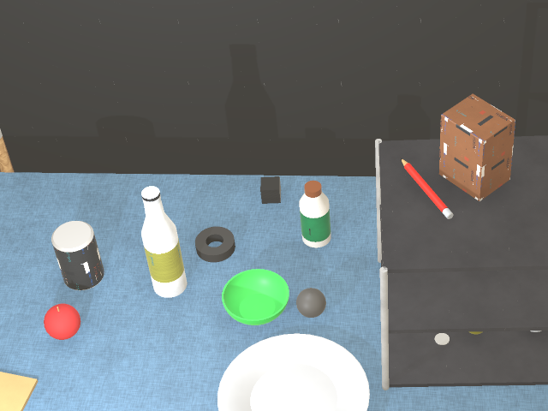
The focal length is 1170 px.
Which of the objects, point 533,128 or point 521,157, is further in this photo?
point 533,128

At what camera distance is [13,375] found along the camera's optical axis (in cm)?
195.4

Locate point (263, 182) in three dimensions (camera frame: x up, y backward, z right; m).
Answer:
(0.042, -2.191, -0.020)

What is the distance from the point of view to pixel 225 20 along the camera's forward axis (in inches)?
86.75

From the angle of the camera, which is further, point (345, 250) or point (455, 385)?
point (345, 250)

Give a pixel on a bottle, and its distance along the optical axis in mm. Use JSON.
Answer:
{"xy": [314, 216], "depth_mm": 2055}

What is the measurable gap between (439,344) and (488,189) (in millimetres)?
307

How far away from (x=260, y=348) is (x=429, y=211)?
0.390 m

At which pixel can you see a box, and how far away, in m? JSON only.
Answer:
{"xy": [476, 146], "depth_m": 1.697}

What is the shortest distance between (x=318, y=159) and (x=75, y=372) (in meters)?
0.740

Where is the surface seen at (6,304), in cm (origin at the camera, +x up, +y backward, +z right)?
(-17.5, -207.6, -47.4)

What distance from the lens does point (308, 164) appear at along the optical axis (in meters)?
2.450

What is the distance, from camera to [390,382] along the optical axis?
1.884 metres

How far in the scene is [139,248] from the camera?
214.5cm

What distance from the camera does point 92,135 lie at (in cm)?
245.0

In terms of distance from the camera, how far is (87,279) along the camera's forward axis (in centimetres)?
206.4

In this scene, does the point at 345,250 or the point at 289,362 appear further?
the point at 345,250

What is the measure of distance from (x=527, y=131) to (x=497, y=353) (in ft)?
1.926

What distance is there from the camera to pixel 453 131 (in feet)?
5.651
